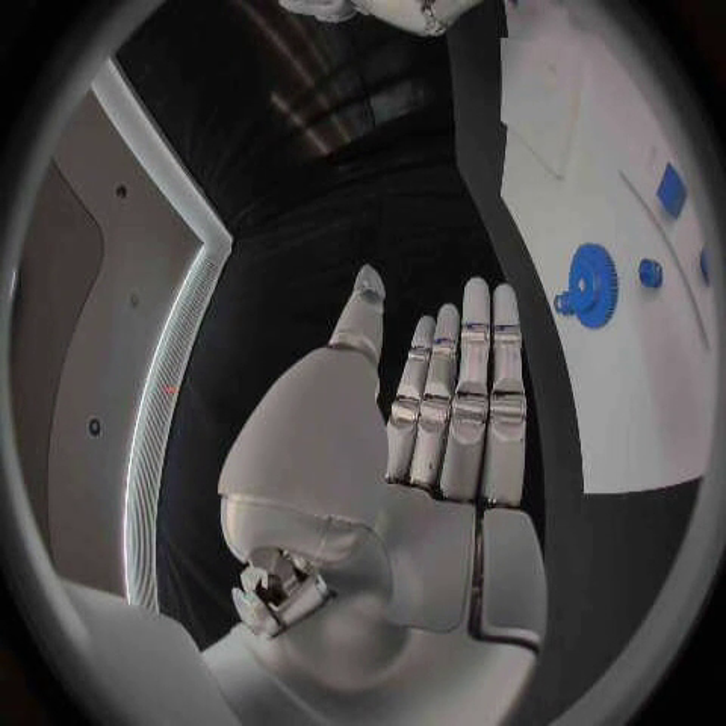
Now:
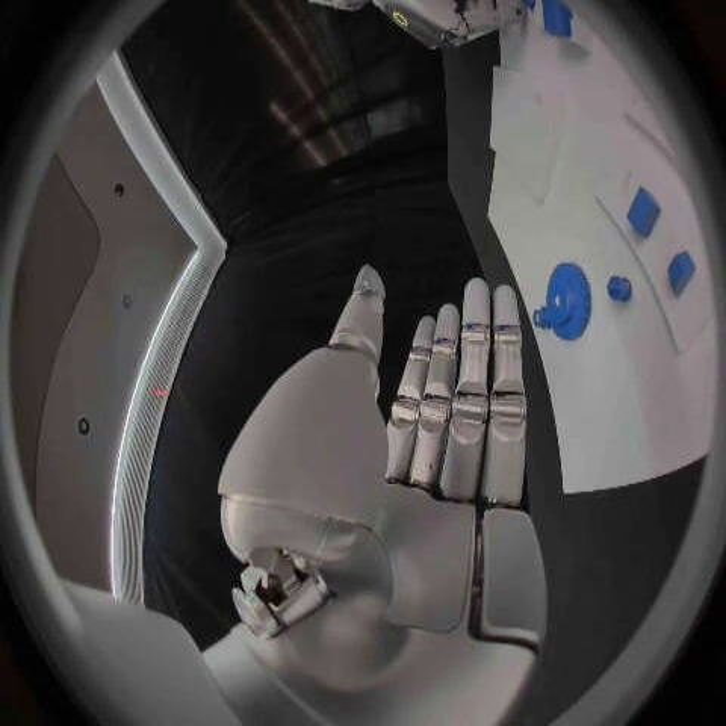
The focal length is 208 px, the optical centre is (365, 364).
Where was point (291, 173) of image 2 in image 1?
[294, 163]
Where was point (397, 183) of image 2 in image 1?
[403, 168]
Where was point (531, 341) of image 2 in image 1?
[551, 329]
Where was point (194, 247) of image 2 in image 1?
[199, 243]
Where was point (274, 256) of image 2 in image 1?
[280, 247]
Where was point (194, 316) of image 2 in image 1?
[202, 312]
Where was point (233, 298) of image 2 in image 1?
[240, 292]
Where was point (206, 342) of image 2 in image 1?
[214, 337]
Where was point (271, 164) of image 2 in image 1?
[274, 155]
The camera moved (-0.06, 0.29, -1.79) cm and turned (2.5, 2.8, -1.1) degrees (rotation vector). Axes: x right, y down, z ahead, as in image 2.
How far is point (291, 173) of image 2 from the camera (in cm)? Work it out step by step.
In image 1: (294, 163)
Lens distortion: too large to triangulate
Depth ≈ 112.9 cm
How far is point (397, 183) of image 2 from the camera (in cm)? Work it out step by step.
In image 1: (403, 168)
Lens distortion: too large to triangulate
Depth ≈ 106.5 cm
